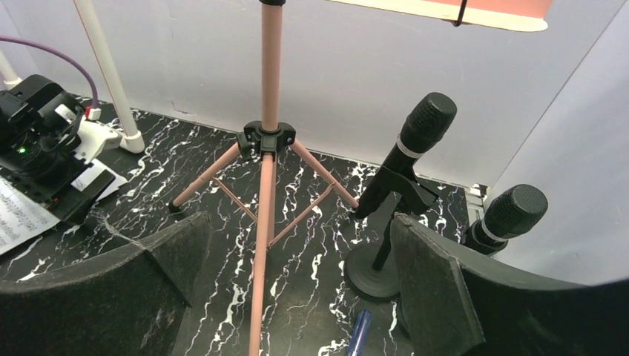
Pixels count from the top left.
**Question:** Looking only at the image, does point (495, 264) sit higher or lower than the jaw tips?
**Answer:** In the image, point (495, 264) appears lower than the jaw tips.

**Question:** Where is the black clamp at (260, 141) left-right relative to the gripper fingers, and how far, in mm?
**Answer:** About 52 millimeters to the left, I think.

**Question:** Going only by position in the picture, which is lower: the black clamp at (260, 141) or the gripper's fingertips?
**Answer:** The gripper's fingertips are lower in the picture.

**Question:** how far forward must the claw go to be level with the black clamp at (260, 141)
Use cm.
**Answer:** Approx. 19.0 centimeters.

